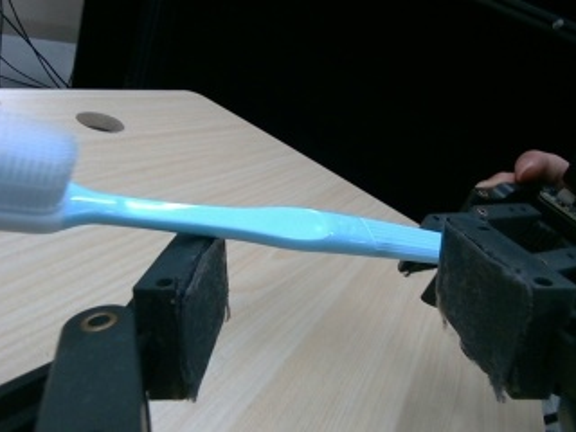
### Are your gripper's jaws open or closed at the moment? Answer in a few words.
Wide open

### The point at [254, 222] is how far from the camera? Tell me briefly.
9.4 cm from the camera.

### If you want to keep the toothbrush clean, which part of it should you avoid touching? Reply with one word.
Bristles

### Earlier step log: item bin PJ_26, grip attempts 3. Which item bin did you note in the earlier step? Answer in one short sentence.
The item bin was PJ_26.

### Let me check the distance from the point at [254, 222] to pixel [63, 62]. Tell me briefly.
It comes to 182.4 cm.

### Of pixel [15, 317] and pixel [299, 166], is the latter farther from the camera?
yes

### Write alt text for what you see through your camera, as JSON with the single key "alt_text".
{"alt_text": "A light blue toothbrush held up between the black jaws of a gripper, above a pale wooden table."}

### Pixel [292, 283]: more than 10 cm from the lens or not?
yes

